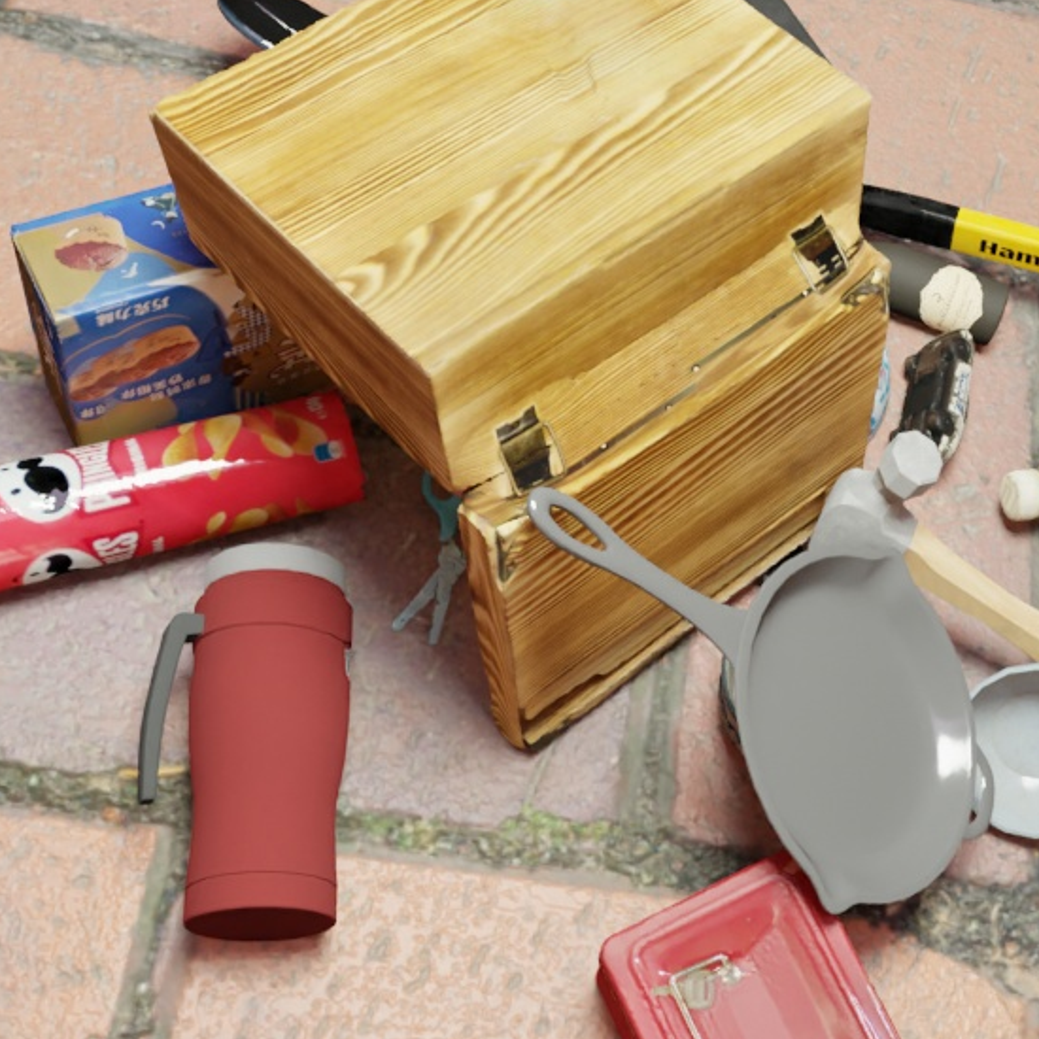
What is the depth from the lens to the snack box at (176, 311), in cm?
99.9
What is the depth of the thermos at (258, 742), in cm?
91.7
